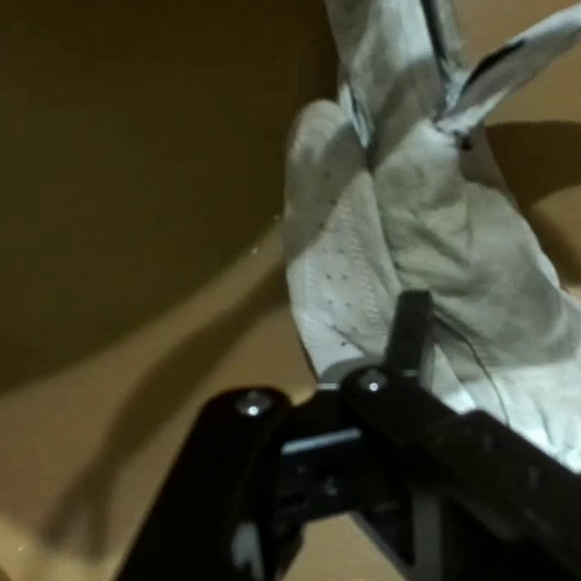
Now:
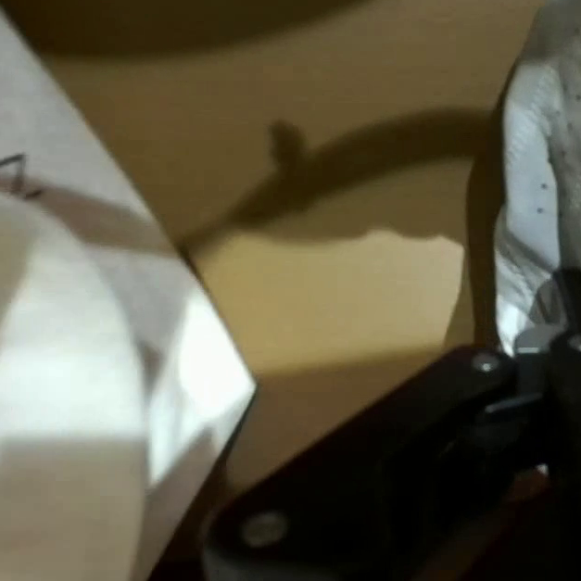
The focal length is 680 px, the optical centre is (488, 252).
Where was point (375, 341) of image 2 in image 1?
out of view
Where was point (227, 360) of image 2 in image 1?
out of view
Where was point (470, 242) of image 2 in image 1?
hidden
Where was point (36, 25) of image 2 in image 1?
out of view
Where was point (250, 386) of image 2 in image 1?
out of view
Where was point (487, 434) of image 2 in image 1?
on the gripper
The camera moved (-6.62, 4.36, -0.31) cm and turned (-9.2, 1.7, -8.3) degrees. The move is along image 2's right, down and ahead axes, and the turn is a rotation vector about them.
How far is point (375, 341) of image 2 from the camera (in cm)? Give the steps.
Same point in image 1: out of view, so can't triangulate
Depth ≈ 22.6 cm
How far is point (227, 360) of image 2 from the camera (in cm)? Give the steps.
Same point in image 1: out of view, so can't triangulate
Depth ≈ 21.2 cm
